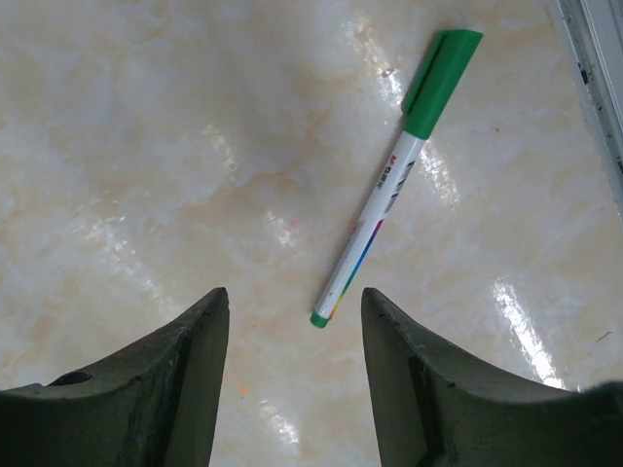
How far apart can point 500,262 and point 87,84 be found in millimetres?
198

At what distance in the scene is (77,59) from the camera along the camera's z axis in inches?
6.39

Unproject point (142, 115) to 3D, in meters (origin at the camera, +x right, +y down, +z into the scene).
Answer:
(-0.069, -0.048, 0.171)

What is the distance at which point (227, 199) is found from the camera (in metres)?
0.19

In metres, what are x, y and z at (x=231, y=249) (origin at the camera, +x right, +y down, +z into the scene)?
(-0.038, 0.008, 0.198)

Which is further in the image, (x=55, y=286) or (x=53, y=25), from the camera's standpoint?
(x=55, y=286)

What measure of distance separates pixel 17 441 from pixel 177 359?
0.04 metres

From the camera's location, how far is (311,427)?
0.812ft

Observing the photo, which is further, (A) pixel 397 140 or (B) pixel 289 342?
(B) pixel 289 342

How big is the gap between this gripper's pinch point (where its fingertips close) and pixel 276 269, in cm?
5.5

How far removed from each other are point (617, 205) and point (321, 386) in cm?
17.2

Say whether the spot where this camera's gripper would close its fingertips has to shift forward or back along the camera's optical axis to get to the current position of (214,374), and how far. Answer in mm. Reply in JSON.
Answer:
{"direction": "back", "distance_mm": 32}

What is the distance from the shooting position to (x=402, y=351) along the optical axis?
88mm

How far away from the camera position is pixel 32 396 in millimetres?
42

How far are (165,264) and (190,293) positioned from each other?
0.02 metres

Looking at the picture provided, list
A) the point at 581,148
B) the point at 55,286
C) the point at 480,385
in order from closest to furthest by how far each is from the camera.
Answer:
the point at 480,385
the point at 581,148
the point at 55,286

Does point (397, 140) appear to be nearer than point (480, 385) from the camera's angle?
No

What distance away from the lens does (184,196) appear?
0.19 m

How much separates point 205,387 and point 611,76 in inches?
7.98

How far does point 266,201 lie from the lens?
0.617ft

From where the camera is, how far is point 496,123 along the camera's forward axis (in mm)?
175

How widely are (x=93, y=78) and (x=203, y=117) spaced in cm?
4.5

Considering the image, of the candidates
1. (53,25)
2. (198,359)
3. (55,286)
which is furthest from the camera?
(55,286)

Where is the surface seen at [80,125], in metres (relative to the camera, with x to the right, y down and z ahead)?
(-0.096, -0.045, 0.172)

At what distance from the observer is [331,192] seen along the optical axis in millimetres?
187

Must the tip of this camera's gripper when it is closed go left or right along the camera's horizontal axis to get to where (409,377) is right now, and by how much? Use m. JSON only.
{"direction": "right", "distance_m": 0.025}

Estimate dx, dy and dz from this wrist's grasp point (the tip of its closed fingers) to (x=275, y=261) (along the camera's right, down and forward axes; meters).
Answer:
(-0.011, -0.008, 0.052)
